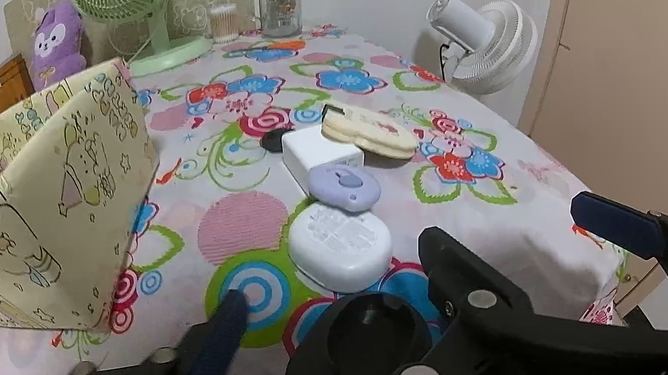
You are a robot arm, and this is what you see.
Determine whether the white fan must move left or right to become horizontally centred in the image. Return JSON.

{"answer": "left"}

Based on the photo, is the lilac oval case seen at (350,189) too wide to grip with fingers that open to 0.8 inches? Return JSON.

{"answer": true}

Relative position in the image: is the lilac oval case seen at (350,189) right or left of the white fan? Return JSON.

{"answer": "left"}

